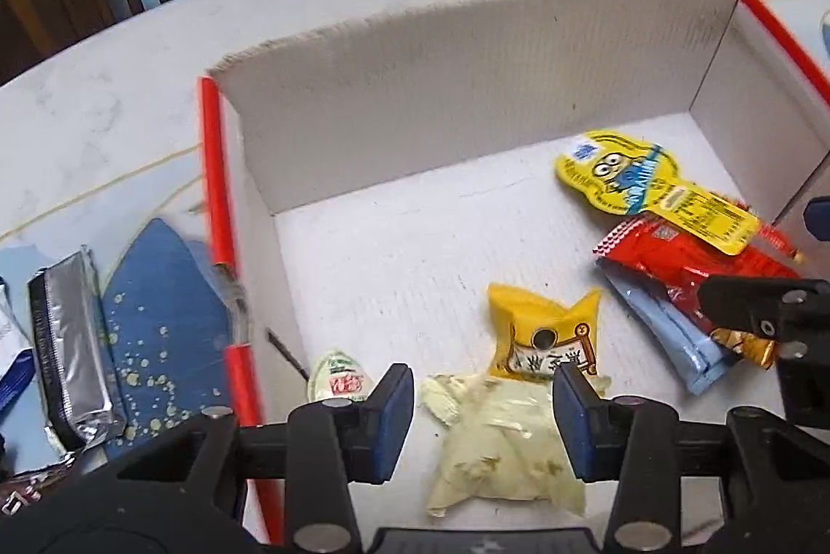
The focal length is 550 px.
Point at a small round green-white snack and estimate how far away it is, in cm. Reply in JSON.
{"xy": [341, 381], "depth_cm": 22.9}
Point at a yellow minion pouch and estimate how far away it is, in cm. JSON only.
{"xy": [650, 191], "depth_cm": 26.9}
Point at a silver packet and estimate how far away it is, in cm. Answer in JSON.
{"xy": [71, 343], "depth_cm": 22.1}
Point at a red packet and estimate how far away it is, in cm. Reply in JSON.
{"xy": [695, 262], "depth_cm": 23.4}
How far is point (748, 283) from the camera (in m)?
0.15
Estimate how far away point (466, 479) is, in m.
0.20
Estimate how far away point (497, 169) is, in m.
0.31
